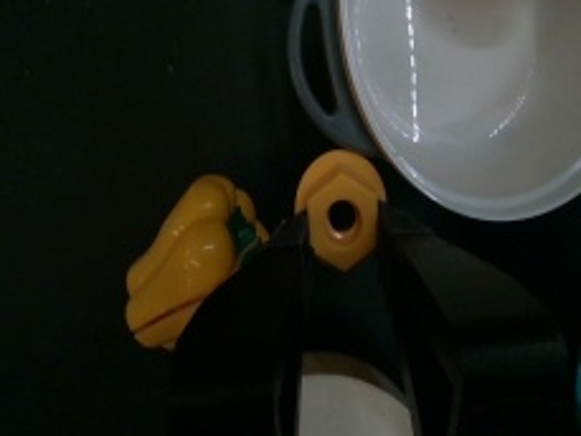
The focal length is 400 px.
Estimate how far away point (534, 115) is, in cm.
17.8
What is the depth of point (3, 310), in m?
0.188
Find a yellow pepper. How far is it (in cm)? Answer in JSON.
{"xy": [206, 237], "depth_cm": 15.4}
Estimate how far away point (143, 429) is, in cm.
19.8
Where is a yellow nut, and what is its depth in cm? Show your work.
Location: (341, 191)
Opposite edges: (298, 200), (377, 217)
Size in pixels = sqrt((377 - 298)^2 + (217 - 200)^2) = 81 px
Actual size ≈ 2.7 cm
Distance = focal length * actual size / size in pixels = 400 * 2.7 / 81 = 13.3 cm
